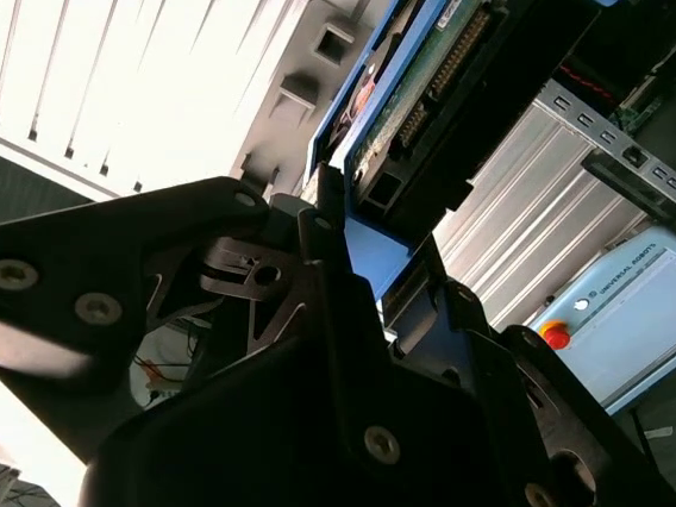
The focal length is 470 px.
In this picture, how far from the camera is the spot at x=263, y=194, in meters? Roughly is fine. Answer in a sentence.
From where the picture was taken, the spot at x=263, y=194 is about 0.50 metres away.
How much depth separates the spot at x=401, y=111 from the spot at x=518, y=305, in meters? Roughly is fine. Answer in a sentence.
Relative to the spot at x=401, y=111, the spot at x=518, y=305 is further back by 0.49 metres.
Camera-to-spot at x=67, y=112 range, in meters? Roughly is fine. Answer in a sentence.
Seen from the camera, the spot at x=67, y=112 lies at a depth of 0.49 metres.
